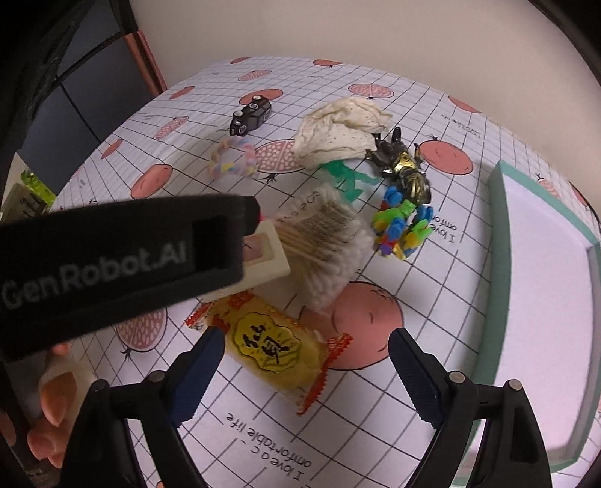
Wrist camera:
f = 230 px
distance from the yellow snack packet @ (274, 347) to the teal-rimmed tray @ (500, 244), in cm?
19.2 centimetres
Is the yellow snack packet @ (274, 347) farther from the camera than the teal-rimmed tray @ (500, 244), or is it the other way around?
the teal-rimmed tray
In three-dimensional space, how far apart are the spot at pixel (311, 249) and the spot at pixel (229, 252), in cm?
9.4 centimetres
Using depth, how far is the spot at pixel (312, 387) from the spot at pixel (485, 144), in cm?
35.7 centimetres
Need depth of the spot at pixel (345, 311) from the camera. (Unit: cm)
15.2 centimetres
